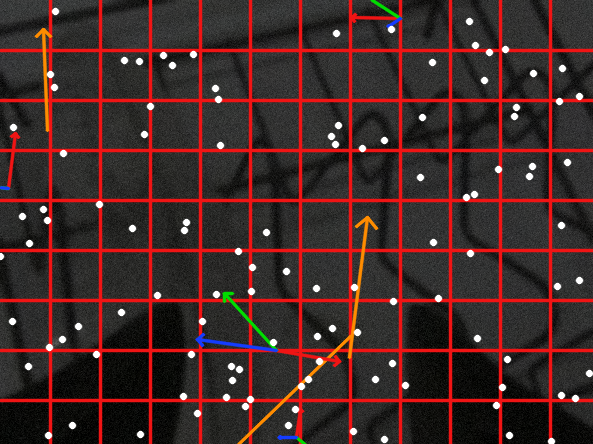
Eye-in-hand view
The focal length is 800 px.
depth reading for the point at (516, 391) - 9.9 centimeters.
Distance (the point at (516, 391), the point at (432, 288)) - 20.9 centimeters.
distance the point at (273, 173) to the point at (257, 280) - 4.4 centimeters.
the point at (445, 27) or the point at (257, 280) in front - The point at (257, 280).
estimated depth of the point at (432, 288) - 30.7 centimeters.
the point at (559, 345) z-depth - 30.1 centimeters.
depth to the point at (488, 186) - 32.7 centimeters.
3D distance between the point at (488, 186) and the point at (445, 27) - 8.1 centimeters.
